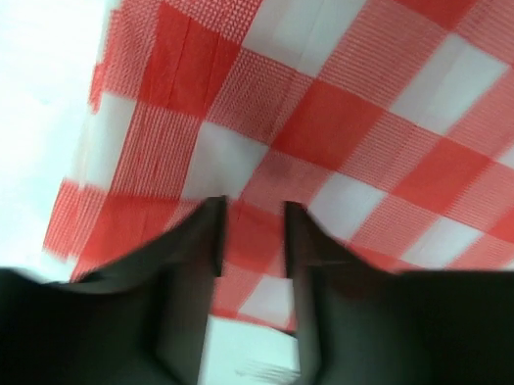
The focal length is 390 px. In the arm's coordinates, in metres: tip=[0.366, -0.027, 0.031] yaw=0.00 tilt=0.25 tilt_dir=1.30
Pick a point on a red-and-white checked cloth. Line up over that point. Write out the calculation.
Red-and-white checked cloth: pixel (380, 77)
Going straight down, the gripper lands at: (252, 195)
Gap right in the picture ≈ 0.042 m
Gap up in the picture ≈ 0.051 m
Picture right, in the arm's axes = (cos(yaw), sin(yaw)) = (cos(0.00), sin(0.00)) = (1.000, 0.000)
Picture up, in the arm's axes = (-sin(yaw), cos(yaw)) = (0.000, 1.000)
Move = gap right × picture right + gap up × picture up = 0.042 × (1.000, 0.000) + 0.051 × (0.000, 1.000) = (0.042, 0.051) m
New position = tip + move = (0.366, -0.027) + (0.042, 0.051) = (0.408, 0.024) m
Distance to move = √(0.042² + 0.051²) = 0.066 m
Lined up to begin with (within 0.02 m)? 0.066 ≥ 0.02, so no
